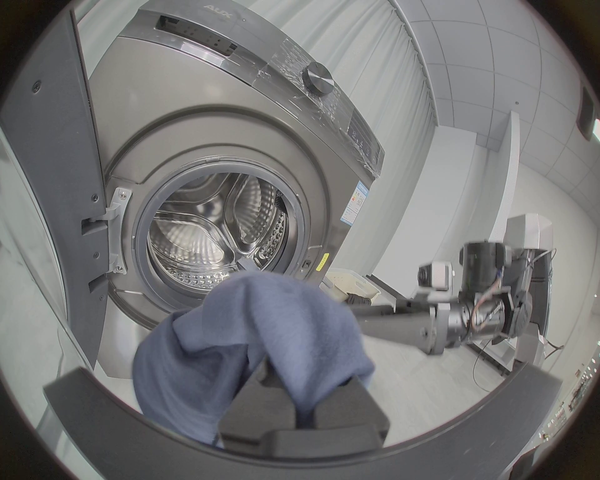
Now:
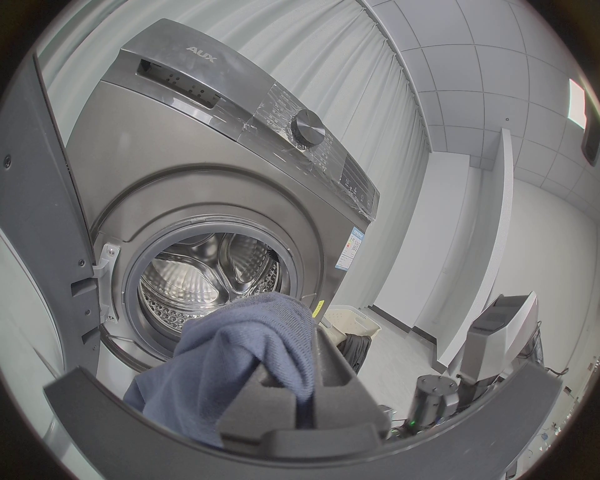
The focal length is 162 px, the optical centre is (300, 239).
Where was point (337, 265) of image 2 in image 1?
[343, 218]
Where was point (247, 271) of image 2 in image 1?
[251, 233]
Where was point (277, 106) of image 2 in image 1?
[289, 57]
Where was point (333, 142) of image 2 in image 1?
[341, 95]
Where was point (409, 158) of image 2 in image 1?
[414, 129]
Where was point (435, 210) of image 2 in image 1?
[438, 184]
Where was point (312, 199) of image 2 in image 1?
[321, 147]
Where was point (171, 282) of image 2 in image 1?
[176, 244]
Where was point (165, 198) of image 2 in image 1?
[180, 138]
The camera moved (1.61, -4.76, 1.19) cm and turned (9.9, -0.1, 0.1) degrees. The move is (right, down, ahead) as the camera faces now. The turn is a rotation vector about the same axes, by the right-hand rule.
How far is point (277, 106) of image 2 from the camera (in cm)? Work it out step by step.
In image 1: (289, 57)
Lens distortion: too large to triangulate
Depth by eye ≈ 19.0 cm
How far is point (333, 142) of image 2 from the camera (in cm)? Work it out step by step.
In image 1: (341, 95)
Lens distortion: too large to triangulate
Depth by eye ≈ 27.4 cm
